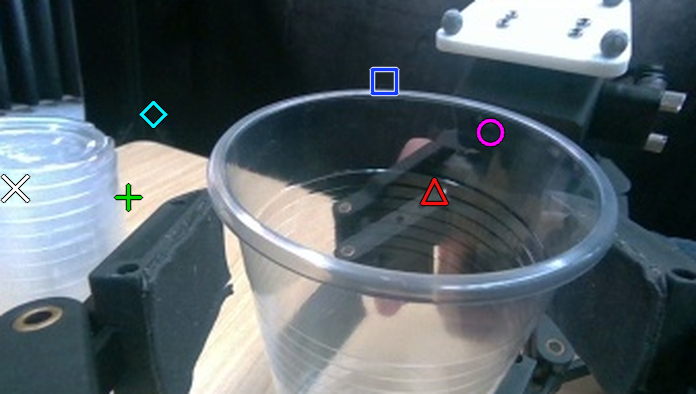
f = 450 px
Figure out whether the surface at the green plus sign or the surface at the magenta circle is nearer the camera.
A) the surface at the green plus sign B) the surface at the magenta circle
B
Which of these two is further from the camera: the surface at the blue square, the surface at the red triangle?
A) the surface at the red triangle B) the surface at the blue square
B
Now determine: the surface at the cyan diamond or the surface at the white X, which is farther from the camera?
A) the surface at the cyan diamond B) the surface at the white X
A
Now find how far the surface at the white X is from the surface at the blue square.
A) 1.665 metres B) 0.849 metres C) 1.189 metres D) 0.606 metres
C
